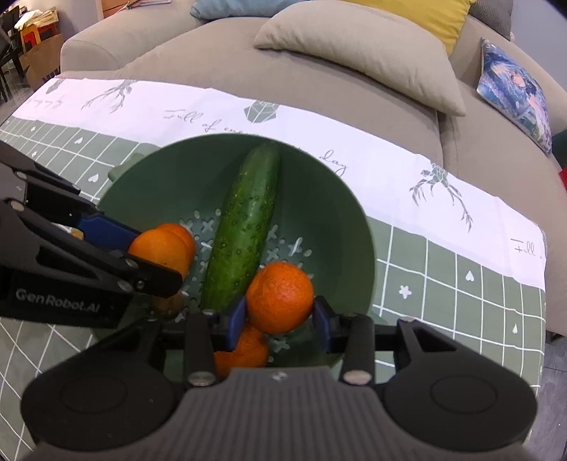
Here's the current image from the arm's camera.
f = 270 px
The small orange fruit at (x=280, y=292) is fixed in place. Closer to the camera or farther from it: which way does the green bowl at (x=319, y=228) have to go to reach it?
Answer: closer
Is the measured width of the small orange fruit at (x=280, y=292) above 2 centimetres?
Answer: yes
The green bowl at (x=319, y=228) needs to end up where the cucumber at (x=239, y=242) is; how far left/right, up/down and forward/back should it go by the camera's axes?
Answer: left 6.2 centimetres, down 1.2 centimetres, back 4.1 centimetres
